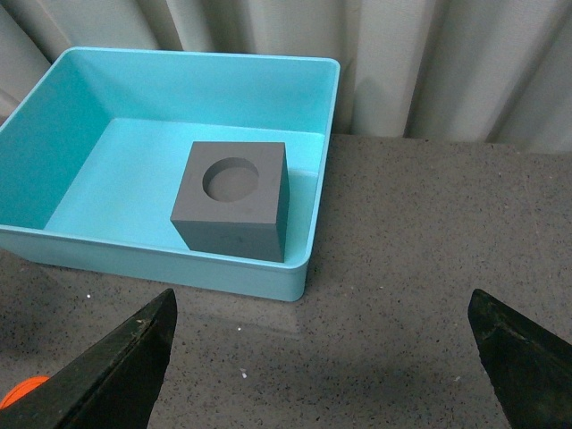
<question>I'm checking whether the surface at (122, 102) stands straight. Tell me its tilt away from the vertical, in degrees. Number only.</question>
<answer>2</answer>
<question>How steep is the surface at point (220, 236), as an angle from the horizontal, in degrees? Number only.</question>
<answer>89</answer>
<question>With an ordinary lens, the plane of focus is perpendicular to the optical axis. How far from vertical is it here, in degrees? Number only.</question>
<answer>57</answer>
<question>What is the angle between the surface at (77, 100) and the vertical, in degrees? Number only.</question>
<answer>3</answer>
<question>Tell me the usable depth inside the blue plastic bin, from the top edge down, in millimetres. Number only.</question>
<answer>98</answer>
